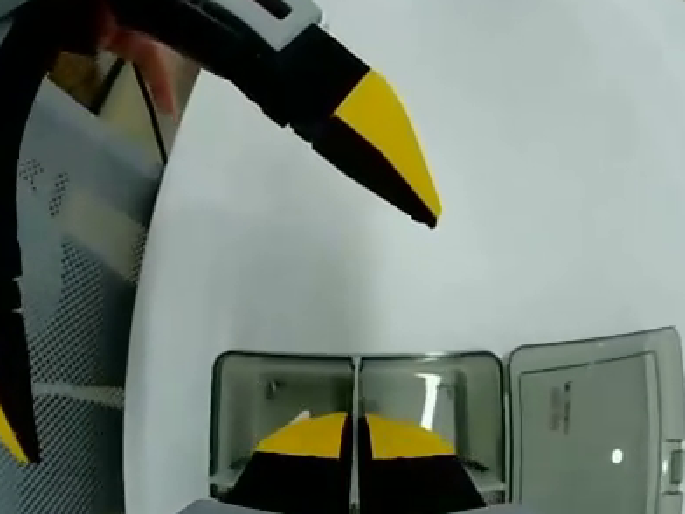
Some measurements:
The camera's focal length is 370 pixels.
Operator: If I drew a straight line from point [109, 145] to point [437, 243], how long would it be? (Unit: centimetres)
Robot: about 21.8 cm
Operator: Which of point [601, 56] and point [135, 42] is at the front, depth-wise?
Robot: point [135, 42]
Operator: In this picture, how far from the camera is point [546, 278]? (Unit: centimetres)
Robot: about 18.7 cm
Operator: Has point [671, 250] got more than 35 cm of space between it and the camera?
Robot: no
Operator: For the log: distance between point [671, 250] and point [546, 278]? (Unit: centimetres)
Robot: about 11.8 cm
